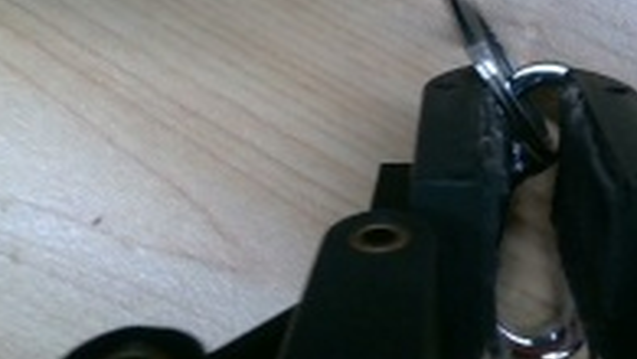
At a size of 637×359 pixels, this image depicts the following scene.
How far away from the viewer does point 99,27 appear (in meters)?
0.123

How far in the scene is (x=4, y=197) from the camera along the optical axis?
0.125 meters

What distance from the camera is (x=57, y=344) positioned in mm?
125

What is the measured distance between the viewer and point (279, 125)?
12.0cm

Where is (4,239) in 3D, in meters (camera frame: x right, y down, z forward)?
(-0.048, 0.009, 0.125)

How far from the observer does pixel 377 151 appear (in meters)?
0.118

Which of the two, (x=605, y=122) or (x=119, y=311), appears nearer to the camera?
(x=605, y=122)

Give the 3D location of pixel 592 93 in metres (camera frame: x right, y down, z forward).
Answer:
(0.035, -0.011, 0.087)

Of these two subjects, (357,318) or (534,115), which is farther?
(534,115)

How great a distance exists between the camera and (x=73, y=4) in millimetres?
123

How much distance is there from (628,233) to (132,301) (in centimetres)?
8.1

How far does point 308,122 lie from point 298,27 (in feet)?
0.052

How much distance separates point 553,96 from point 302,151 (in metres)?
0.042

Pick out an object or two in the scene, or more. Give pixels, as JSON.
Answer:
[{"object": "metal keyring", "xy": [524, 86]}]

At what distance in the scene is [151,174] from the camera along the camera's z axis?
12.2cm

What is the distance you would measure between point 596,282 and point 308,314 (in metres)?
0.035

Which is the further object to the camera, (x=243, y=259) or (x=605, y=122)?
(x=243, y=259)

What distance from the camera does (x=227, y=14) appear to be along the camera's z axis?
0.120m
